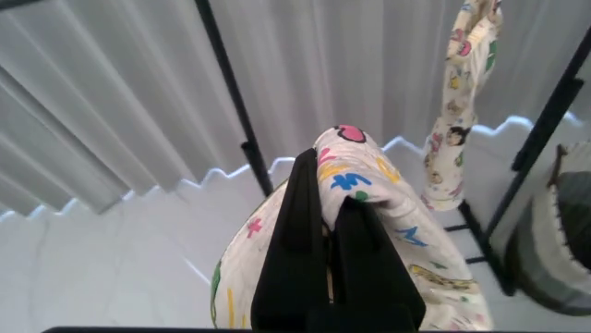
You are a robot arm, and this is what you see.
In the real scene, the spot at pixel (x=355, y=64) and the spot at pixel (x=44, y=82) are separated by 1.3 m, point to point.
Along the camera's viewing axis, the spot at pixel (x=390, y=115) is 1.4 m out.
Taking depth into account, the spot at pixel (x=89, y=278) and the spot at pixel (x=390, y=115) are 1.7 m apart.
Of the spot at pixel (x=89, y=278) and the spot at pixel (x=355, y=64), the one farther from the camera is the spot at pixel (x=89, y=278).
